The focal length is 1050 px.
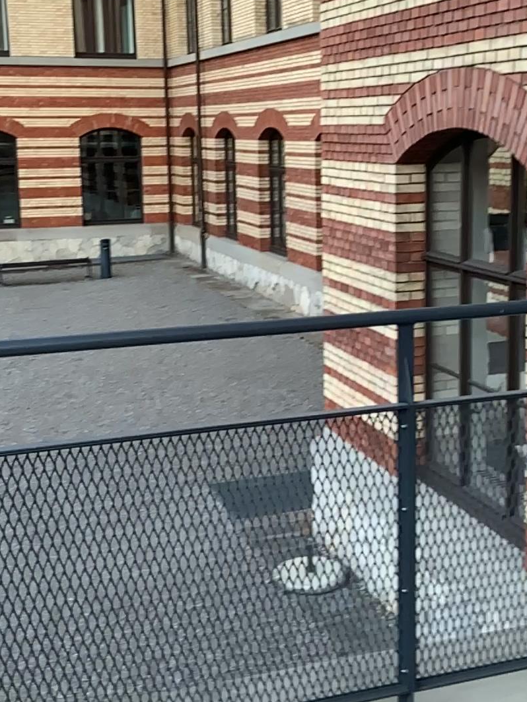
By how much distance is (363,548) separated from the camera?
2385mm

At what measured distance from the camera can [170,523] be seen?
2.23 meters

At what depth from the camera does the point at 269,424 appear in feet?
7.39

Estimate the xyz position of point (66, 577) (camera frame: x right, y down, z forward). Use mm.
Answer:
(-398, 458, 2184)

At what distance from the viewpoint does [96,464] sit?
7.05ft

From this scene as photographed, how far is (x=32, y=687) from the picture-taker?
2216 mm

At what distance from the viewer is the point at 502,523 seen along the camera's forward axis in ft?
8.17

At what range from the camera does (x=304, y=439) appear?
2.29 metres

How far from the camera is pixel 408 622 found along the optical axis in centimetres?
244

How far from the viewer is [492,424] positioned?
2443 millimetres
